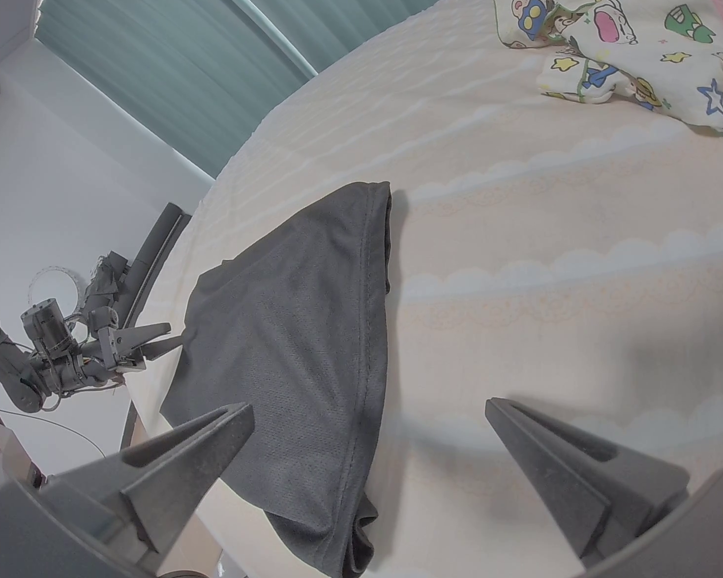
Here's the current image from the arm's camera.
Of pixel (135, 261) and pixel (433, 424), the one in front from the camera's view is pixel (433, 424).
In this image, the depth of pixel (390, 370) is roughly 13.8cm.
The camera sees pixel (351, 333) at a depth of 15.6cm.
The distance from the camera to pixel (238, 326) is 23.3cm.
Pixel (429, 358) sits 12.7cm from the camera.
